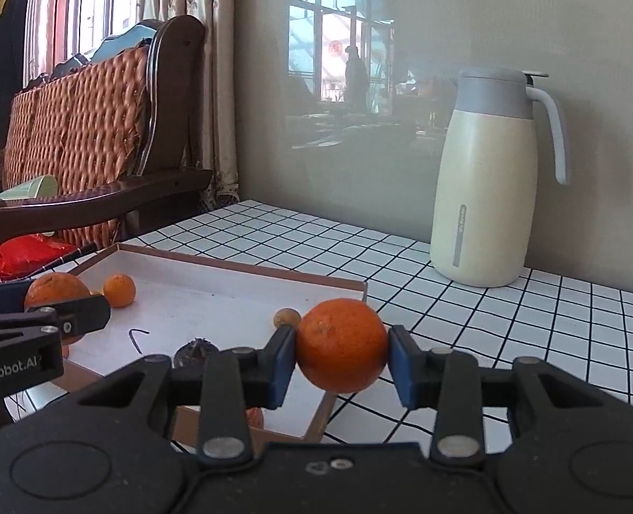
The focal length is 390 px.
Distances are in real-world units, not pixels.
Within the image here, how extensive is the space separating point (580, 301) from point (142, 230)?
0.755 metres

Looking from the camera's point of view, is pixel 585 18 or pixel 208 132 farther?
pixel 208 132

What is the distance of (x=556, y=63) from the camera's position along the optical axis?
435 mm

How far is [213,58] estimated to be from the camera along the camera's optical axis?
0.750 metres

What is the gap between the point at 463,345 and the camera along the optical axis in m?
0.371

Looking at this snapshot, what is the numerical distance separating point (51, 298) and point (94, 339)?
22.8cm

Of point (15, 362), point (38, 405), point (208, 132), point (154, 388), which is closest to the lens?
point (154, 388)

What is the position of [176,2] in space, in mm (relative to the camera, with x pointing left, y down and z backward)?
(327, -567, -729)

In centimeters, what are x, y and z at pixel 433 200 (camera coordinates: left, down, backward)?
(-18.9, -9.1, -62.3)

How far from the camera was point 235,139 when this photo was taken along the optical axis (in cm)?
85.2

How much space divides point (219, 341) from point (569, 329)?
1.237 ft

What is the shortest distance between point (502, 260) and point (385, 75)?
0.358 metres

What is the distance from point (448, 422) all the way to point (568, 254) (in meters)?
0.566

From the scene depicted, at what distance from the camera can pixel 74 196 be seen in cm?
61.9

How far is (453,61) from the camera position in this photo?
0.529 metres

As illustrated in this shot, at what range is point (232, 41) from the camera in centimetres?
74.9

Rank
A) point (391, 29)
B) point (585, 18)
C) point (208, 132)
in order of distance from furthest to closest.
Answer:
point (208, 132), point (391, 29), point (585, 18)

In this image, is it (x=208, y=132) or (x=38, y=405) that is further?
(x=208, y=132)

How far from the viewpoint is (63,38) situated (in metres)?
1.546

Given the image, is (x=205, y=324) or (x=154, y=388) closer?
(x=154, y=388)

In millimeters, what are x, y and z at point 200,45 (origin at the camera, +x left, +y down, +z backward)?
(254, -445, -739)

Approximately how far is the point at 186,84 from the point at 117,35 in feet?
1.246

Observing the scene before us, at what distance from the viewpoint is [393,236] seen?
0.639 metres
